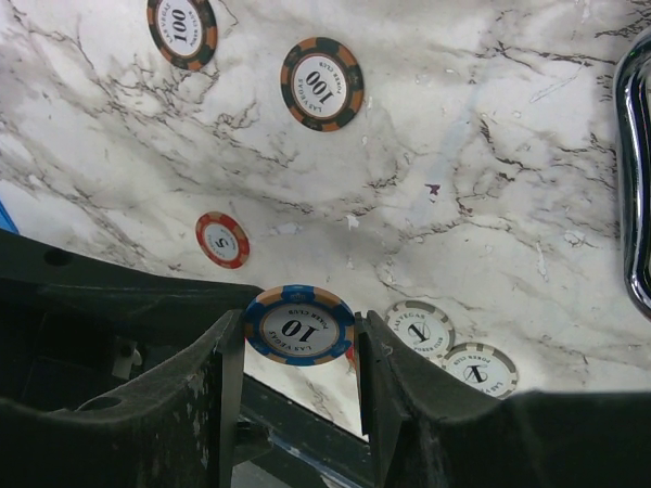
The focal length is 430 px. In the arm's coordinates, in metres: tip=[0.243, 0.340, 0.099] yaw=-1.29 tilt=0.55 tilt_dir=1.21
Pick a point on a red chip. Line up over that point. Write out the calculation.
Red chip: at (221, 239)
Going straight down, the gripper lands at: (308, 319)
Offset right in the image ≈ -0.108 m
Offset up in the image ≈ -0.032 m, ignoring height (the point only appears above the landing spot because of the viewpoint)
Image right, in the arm's axes = (cos(yaw), sin(yaw)) = (cos(-1.29), sin(-1.29)) = (0.277, -0.961)
Image up, in the arm's axes = (-sin(yaw), cos(yaw)) = (0.961, 0.277)
Move = offset right × image right + offset up × image up = -0.108 × (0.277, -0.961) + (-0.032) × (0.961, 0.277) = (-0.061, 0.095) m
Target = tip + move = (0.243, 0.340) + (-0.061, 0.095) = (0.182, 0.435) m
Length of the move = √((-0.061)² + 0.095²) = 0.113 m
Lined up to begin with (within 0.02 m)? 0.113 ≥ 0.02, so no
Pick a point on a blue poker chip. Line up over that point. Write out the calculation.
Blue poker chip: at (296, 324)
Going straight down, the gripper lands at: (308, 319)
Offset right in the image ≈ -0.004 m
Offset up in the image ≈ -0.002 m
Image right, in the arm's axes = (cos(yaw), sin(yaw)) = (cos(-1.29), sin(-1.29)) = (0.277, -0.961)
Image up, in the arm's axes = (-sin(yaw), cos(yaw)) = (0.961, 0.277)
Move = offset right × image right + offset up × image up = -0.004 × (0.277, -0.961) + (-0.002) × (0.961, 0.277) = (-0.003, 0.003) m
Target = tip + move = (0.243, 0.340) + (-0.003, 0.003) = (0.240, 0.343) m
Length of the move = √((-0.003)² + 0.003²) = 0.004 m
Lined up to begin with (within 0.02 m)? 0.004 < 0.02, so yes
